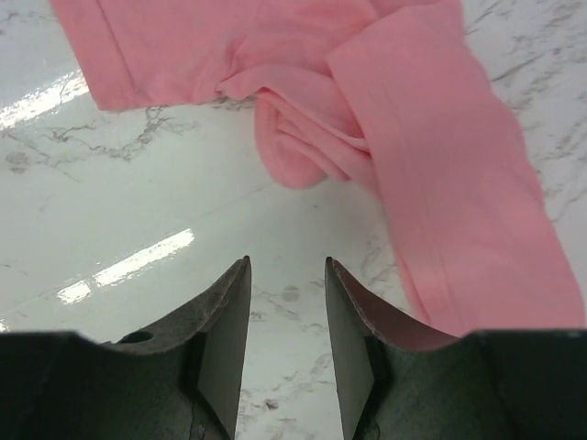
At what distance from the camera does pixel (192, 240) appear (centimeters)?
24.3 cm
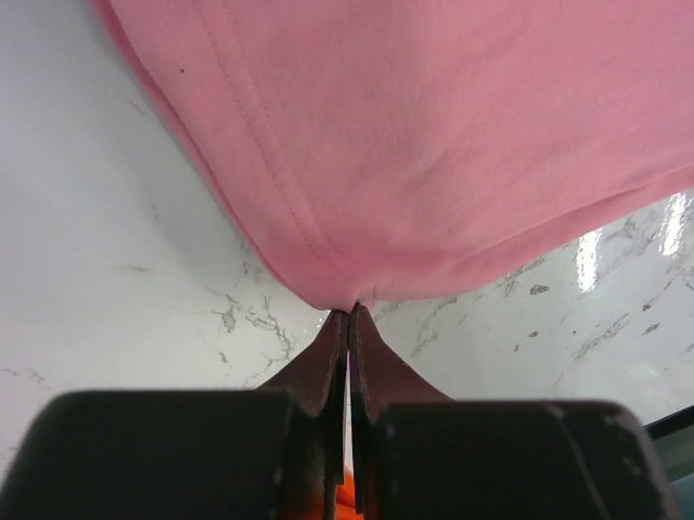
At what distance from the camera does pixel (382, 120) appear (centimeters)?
13.3 cm
